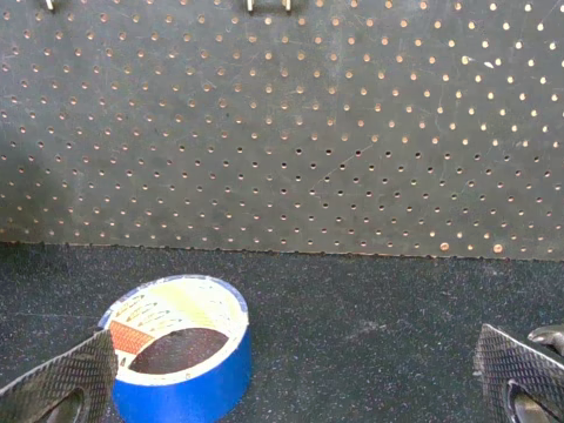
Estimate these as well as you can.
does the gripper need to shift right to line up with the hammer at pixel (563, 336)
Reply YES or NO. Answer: YES.
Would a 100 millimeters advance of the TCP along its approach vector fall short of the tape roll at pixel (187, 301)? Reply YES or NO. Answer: YES.
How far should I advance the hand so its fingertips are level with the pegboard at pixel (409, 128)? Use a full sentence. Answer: The forward offset of the pegboard at pixel (409, 128) from the gripper's fingertips along the gripper's pointing direction is 24.8 centimeters.
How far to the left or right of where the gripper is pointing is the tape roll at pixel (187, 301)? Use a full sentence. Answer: To line the gripper up with the tape roll at pixel (187, 301), it needs to move 8.2 centimeters left.
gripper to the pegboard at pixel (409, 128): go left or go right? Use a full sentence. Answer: For alignment with the pegboard at pixel (409, 128), the direction of travel is right.
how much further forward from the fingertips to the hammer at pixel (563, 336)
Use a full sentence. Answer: The forward offset of the hammer at pixel (563, 336) from the gripper's fingertips along the gripper's pointing direction is 13.7 centimeters.
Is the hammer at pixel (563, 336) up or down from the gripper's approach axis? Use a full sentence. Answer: For pointing at the hammer at pixel (563, 336), the required vertical shift in the tool frame is down.
